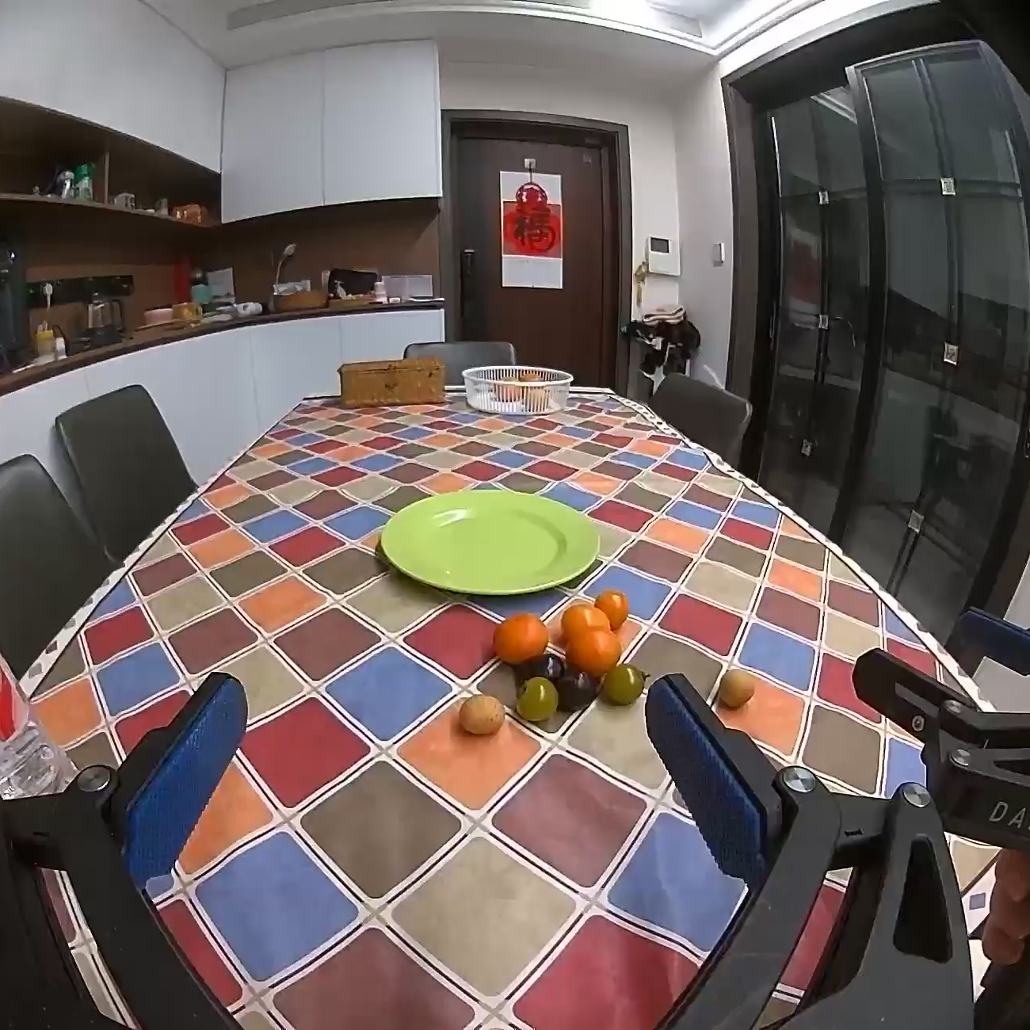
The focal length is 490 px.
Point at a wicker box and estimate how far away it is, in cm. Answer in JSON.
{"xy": [413, 380], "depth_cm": 112.4}
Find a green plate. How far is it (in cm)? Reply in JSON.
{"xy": [471, 541], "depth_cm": 51.1}
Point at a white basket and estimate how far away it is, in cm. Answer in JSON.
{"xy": [493, 387], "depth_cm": 100.1}
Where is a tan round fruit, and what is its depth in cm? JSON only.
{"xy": [480, 713], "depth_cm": 28.5}
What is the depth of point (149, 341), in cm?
119.8
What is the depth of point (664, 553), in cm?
48.9
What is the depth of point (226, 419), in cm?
177.1
